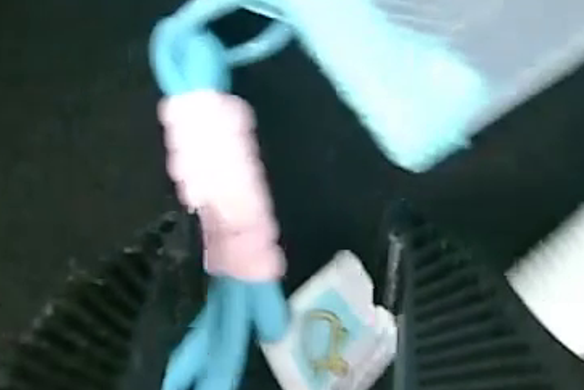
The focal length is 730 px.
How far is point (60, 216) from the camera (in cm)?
15.0
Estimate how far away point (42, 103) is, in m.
0.141
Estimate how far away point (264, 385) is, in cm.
16.4
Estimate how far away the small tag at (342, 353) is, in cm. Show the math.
True span ≈ 2.7 cm
Edges: (292, 295), (370, 385)
Apparent span = √((370 − 292)² + (385 − 295)²) = 119 px
Distance = focal length × true span ÷ apparent span = 730 × 2.7 ÷ 119 = 16.6 cm
